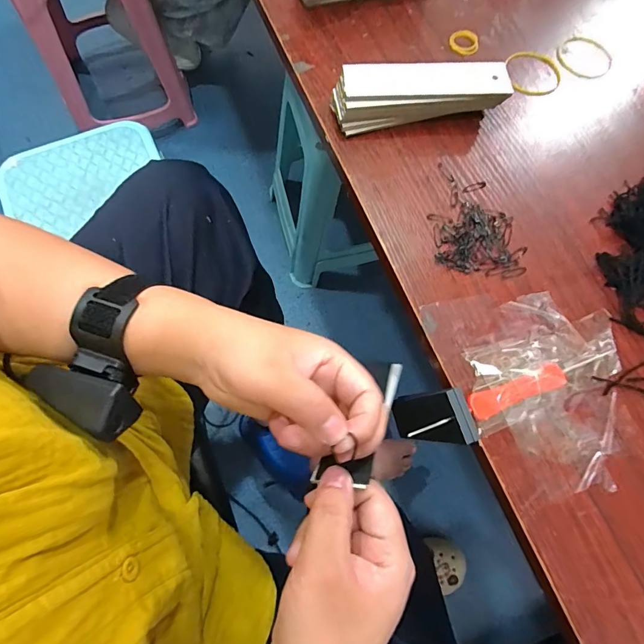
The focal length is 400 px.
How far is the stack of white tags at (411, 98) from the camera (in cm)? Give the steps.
Endpoints: (330, 104), (507, 69)
Real size ~ 14.2 cm
Size in pixels = sqrt((507 - 330)**2 + (104 - 69)**2) = 180 px
Depth = focal length * real size / size in pixels = 400 * 14.2 / 180 = 31.6 cm
